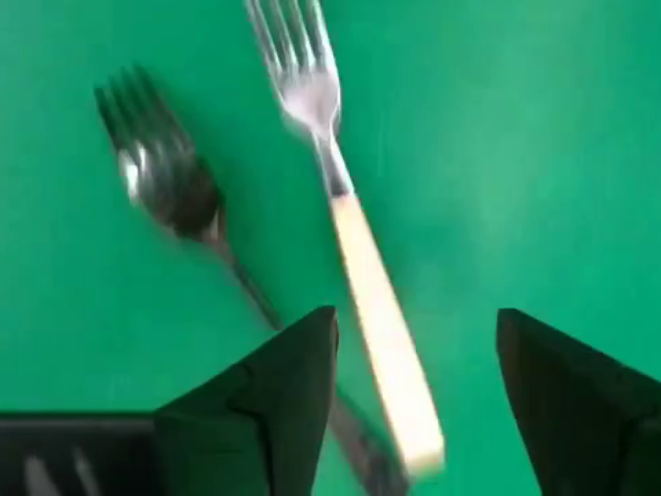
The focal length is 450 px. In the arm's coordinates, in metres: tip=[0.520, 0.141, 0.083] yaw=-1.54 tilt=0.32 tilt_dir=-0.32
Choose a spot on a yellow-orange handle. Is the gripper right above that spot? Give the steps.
Yellow-orange handle: at (379, 338)
Going straight down, the gripper lands at: (383, 287)
Offset right in the image ~ -0.002 m
Offset up in the image ~ -0.020 m
Image right, in the arm's axes = (cos(yaw), sin(yaw)) = (cos(-1.54), sin(-1.54)) = (0.031, -1.000)
Image up, in the arm's axes = (-sin(yaw), cos(yaw)) = (1.000, 0.031)
Move = offset right * image right + offset up * image up = -0.002 * (0.031, -1.000) + (-0.020) * (1.000, 0.031) = (-0.020, 0.001) m
Target = tip + move = (0.520, 0.141) + (-0.020, 0.001) = (0.500, 0.142) m
Length of the move = sqrt((-0.020)**2 + 0.001**2) = 0.02002 m
Lined up (within 0.02 m)? 0.02002 >= 0.02, so no
